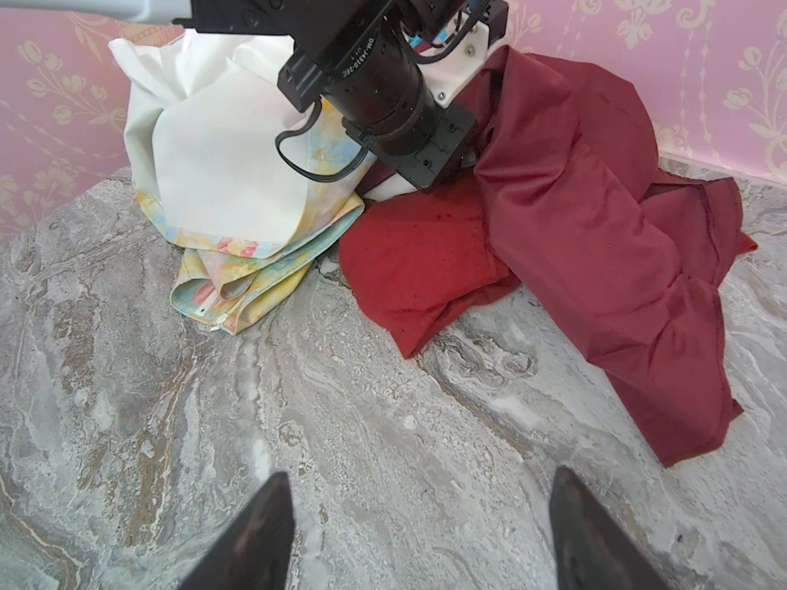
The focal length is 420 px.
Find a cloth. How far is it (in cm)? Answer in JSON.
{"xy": [621, 239], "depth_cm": 34.6}
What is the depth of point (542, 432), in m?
0.309
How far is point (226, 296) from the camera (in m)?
0.398
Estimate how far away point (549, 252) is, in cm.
32.6
